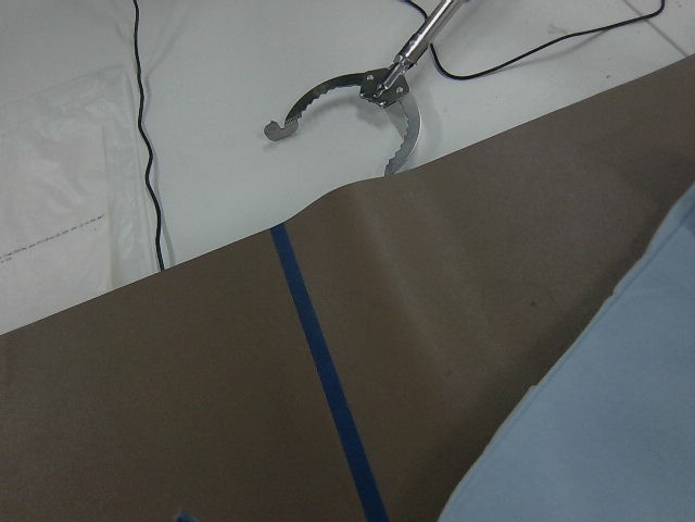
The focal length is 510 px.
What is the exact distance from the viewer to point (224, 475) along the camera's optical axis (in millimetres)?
269

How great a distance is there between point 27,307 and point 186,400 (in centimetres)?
27.5

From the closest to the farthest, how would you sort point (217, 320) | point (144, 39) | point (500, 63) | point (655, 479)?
1. point (655, 479)
2. point (217, 320)
3. point (500, 63)
4. point (144, 39)

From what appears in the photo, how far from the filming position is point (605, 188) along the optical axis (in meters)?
0.307

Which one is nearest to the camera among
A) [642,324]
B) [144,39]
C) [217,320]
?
[642,324]

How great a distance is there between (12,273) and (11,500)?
0.922 ft

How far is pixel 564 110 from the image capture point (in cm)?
33.8

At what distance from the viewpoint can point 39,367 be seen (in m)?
0.318

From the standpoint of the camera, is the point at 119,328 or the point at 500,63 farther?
the point at 500,63

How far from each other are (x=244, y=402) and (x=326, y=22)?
470 mm

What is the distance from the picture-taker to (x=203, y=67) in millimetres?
587

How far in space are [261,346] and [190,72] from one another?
1.370ft

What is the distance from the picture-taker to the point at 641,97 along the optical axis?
1.091 feet

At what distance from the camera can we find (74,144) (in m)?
0.563

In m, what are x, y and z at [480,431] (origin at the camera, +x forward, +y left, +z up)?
(0.255, -0.067, -0.084)

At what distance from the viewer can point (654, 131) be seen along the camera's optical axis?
319mm

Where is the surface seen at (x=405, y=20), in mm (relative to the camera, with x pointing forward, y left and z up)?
(564, -64, 272)

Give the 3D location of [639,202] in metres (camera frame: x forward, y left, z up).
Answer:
(0.299, -0.173, 0.036)

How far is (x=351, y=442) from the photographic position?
0.867 feet

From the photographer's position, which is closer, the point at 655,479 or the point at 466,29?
the point at 655,479

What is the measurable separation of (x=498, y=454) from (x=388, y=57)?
1.430 feet

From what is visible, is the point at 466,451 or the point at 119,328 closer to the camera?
the point at 466,451

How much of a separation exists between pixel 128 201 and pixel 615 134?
1.425ft
